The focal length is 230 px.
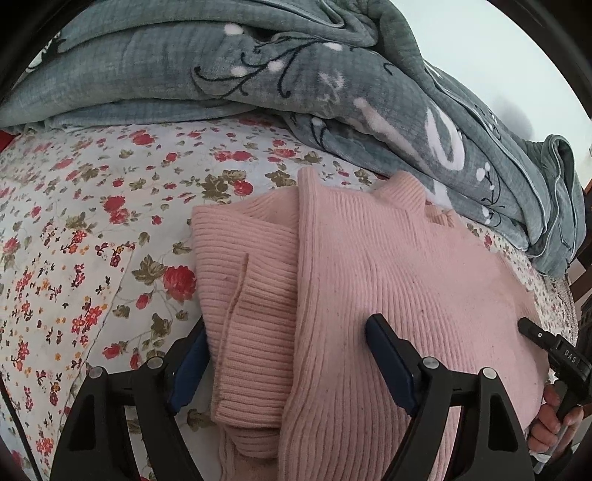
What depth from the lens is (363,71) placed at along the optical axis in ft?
0.516

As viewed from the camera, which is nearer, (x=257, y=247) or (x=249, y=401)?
(x=249, y=401)

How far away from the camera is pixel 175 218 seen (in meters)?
0.138

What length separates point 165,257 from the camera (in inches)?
4.70

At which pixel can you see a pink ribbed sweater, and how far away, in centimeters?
(389, 281), 12.4 centimeters

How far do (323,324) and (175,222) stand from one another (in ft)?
0.369

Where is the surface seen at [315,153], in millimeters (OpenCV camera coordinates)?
(26, -113, 231)

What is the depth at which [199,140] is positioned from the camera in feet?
0.647

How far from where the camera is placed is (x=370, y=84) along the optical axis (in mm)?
164

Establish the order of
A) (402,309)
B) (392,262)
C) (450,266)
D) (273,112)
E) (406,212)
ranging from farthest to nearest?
(273,112) → (406,212) → (450,266) → (392,262) → (402,309)

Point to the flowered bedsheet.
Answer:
(93, 229)

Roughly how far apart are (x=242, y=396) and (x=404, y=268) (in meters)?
0.121

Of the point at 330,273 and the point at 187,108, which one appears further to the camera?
the point at 187,108

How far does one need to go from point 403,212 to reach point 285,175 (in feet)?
0.369

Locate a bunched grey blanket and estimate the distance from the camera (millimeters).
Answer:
[259,74], 163 millimeters

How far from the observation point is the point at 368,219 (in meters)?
0.162

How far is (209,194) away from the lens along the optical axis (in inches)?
6.35

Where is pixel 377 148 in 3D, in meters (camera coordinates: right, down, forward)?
(0.099, -0.126, 0.230)

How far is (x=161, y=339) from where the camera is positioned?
0.093 metres

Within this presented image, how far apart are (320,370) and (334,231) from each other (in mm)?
83
